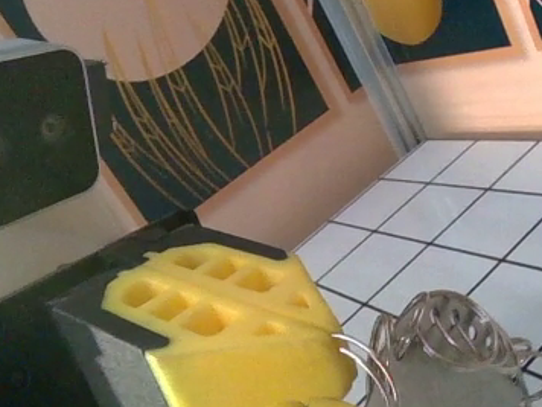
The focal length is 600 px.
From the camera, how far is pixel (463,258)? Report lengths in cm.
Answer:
Its depth is about 58.4 cm.
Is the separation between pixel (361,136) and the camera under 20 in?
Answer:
No
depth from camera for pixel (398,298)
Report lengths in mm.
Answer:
It's 587 mm away.
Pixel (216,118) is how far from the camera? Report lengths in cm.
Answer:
80.1 cm.
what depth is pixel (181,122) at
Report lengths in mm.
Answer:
Close to 781 mm.
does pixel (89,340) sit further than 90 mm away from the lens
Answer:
Yes
